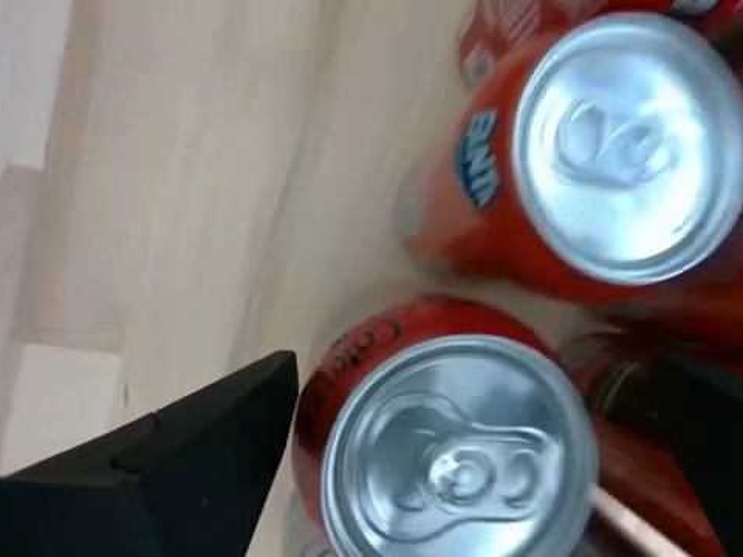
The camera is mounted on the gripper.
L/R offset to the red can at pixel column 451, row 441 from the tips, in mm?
7 millimetres to the left
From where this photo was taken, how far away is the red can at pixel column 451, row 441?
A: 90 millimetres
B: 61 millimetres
A
